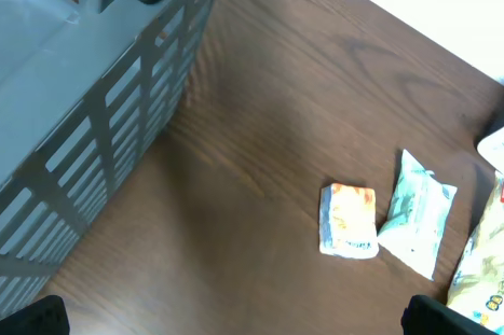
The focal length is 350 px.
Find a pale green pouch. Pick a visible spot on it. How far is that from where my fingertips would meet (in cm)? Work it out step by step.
Where the fingertips would meet: at (228, 316), depth ≈ 9.5 cm
Pale green pouch: at (410, 234), depth ≈ 36.3 cm
Forward = object depth − fingertip depth = 36.3 − 9.5 = 26.8 cm
Right of the fingertips ≈ 18.7 cm
Down from the fingertips ≈ 1.0 cm
Total distance = √(forward² + right² + down²) = √(26.8² + 18.7² + 1.0²) = 32.7 cm
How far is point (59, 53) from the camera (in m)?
0.086
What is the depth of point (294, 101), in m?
0.421
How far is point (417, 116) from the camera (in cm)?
45.7
